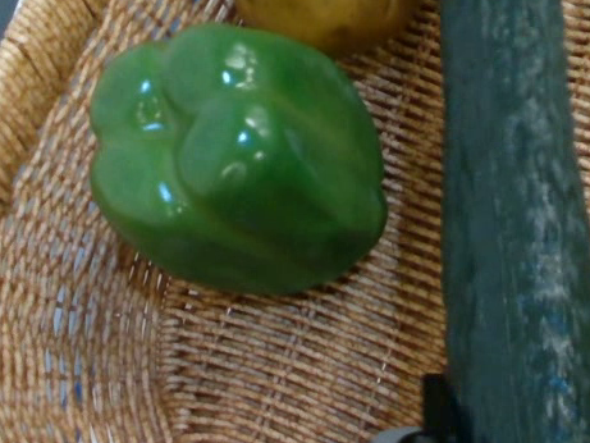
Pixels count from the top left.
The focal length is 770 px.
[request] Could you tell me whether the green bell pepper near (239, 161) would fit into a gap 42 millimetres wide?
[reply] no
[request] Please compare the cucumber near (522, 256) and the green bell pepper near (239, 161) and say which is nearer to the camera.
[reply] cucumber
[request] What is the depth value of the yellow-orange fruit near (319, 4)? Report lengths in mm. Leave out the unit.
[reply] 249
